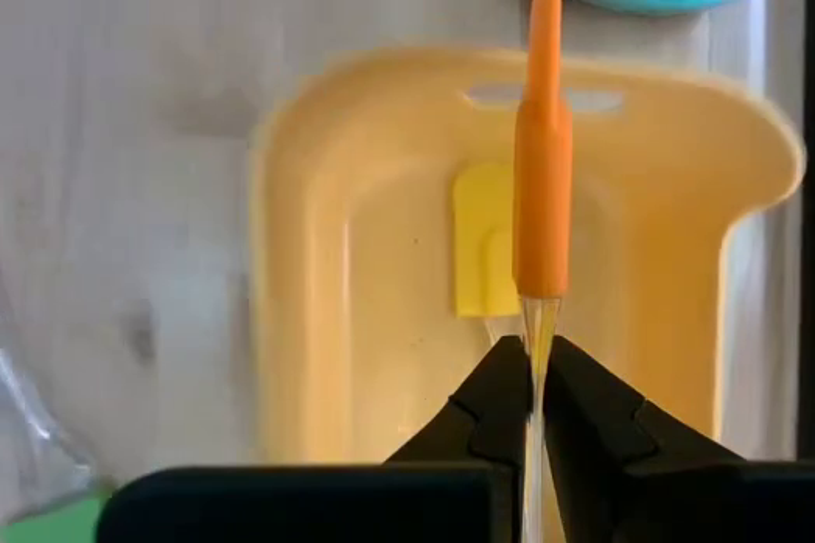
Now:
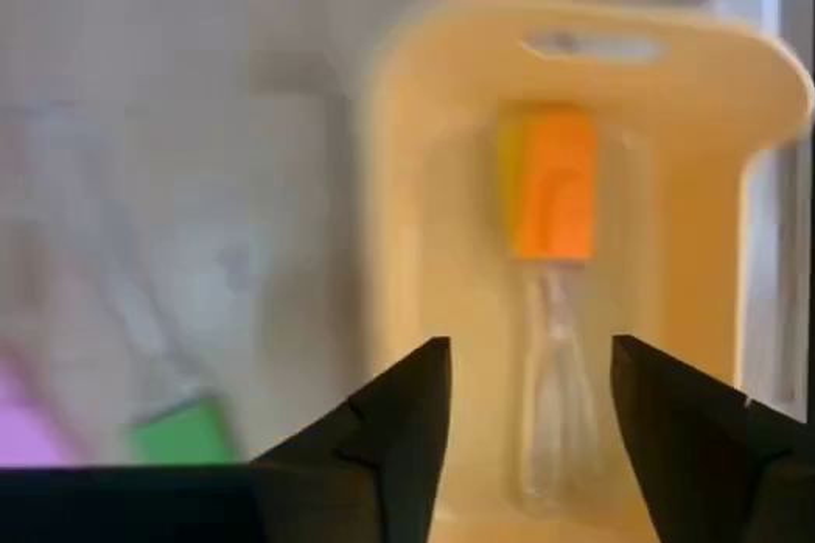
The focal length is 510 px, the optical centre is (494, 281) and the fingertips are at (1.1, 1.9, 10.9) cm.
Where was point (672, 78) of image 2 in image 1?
[644, 133]
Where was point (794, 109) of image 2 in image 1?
[781, 177]
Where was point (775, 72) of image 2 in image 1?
[759, 136]
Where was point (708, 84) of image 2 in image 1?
[685, 142]
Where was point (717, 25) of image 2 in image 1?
[693, 85]
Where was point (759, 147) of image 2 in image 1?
[742, 210]
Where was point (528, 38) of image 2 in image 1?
[466, 88]
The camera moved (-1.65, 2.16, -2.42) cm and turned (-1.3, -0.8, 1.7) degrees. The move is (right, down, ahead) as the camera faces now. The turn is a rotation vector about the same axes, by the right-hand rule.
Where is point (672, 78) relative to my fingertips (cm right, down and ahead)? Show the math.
Same point in image 1: (644, 133)
Lens distortion: small
With the camera's turn undone = (644, 133) rotated by (1.3, 0.8, -1.7) degrees = (648, 115)
Disparity in y = 115 - 78 = 37 px
Pixels from centre = 115 - 281 = -166 px
Depth = (focal length * move down - pixels from centre * move ahead) / disparity = (510 * 2.16 - (-166) * (-2.42)) / 37 = (1101.6 - 401.72) / 37 = 699.88 / 37 = 18.9 cm
Right of the camera = (x - centre x) * depth / focal length = (672 - 494) * 18.9 / 510 = 6.6 cm
Down from the camera = (y - centre y) * depth / focal length = (78 - 281) * 18.9 / 510 = -7.5 cm
From the fingertips = (right, down, depth) - fingertips = (6.6, -7.5, 18.9) - (1.1, 1.9, 10.9) = (5.5, -9.4, 8.0) cm
Between the fingers? no
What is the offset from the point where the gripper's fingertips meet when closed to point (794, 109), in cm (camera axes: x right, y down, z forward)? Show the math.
Same point in image 1: (781, 177)
Lens distortion: small
With the camera's turn undone = (781, 177) rotated by (1.3, 0.8, -1.7) degrees = (789, 155)
Disparity in y = 155 - 109 = 46 px
Pixels from centre = 155 - 281 = -126 px
Depth = (focal length * move down - pixels from centre * move ahead) / disparity = (510 * 2.16 - (-126) * (-2.42)) / 46 = (1101.6 - 304.92) / 46 = 796.68 / 46 = 17.3 cm
Right of the camera = (x - centre x) * depth / focal length = (794 - 494) * 17.3 / 510 = 10.2 cm
Down from the camera = (y - centre y) * depth / focal length = (109 - 281) * 17.3 / 510 = -5.8 cm
From the fingertips = (right, down, depth) - fingertips = (10.2, -5.8, 17.3) - (1.1, 1.9, 10.9) = (9.1, -7.7, 6.4) cm
Between the fingers? no
